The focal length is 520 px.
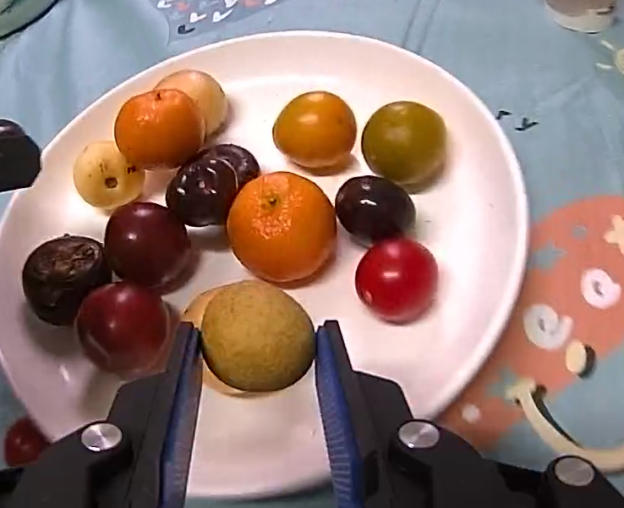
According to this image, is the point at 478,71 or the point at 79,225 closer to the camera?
the point at 79,225

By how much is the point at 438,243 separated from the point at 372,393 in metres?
0.143

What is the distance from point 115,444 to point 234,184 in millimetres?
157

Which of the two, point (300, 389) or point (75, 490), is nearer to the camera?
point (75, 490)

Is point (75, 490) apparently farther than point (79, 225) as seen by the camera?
No

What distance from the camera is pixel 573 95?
26.6 centimetres

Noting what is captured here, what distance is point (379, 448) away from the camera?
80 mm

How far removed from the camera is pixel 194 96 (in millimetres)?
272

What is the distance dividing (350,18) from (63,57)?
0.251 metres

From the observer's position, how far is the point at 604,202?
22.5 cm

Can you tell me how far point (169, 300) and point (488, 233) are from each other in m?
0.145

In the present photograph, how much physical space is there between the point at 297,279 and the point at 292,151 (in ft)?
0.213

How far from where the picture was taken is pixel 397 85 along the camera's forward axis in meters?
0.268

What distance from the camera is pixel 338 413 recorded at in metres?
0.090

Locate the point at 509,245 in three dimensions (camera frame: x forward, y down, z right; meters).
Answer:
(0.193, -0.002, 0.077)

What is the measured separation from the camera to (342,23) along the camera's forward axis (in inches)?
13.54

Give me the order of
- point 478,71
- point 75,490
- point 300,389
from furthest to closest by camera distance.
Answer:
point 478,71, point 300,389, point 75,490

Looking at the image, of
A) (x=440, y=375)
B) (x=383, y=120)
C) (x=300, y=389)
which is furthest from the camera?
(x=383, y=120)

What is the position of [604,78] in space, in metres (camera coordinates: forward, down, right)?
(0.268, -0.101, 0.181)

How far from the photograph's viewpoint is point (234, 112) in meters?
0.296

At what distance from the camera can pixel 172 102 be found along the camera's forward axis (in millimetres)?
237

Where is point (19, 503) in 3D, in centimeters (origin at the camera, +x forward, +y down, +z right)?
(6.2, 3.8, -4.2)

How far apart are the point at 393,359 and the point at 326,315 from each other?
0.115ft
